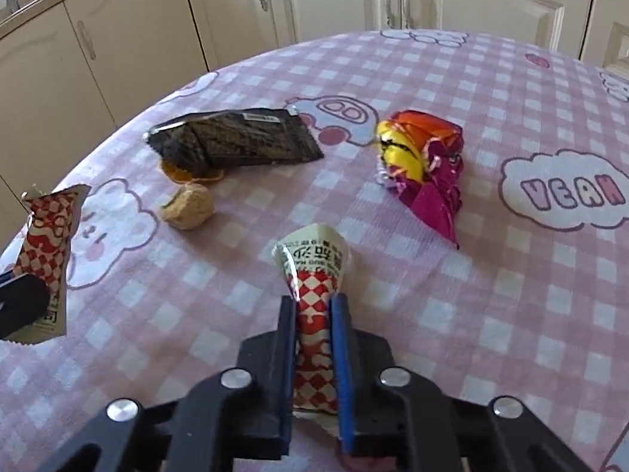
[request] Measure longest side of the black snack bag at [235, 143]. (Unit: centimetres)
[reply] Roughly 8.6 centimetres at its longest.
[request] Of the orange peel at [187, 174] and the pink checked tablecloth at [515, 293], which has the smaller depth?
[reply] It's the pink checked tablecloth.
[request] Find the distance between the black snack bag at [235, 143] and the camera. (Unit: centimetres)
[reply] The camera is 18.4 centimetres from the black snack bag at [235, 143].
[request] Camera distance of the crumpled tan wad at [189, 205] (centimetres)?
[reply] I'd say 16.3 centimetres.
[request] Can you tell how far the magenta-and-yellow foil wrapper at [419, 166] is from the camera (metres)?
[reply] Roughly 0.143 metres.
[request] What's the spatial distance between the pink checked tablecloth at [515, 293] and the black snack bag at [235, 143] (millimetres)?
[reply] Somewhere around 149 millimetres.
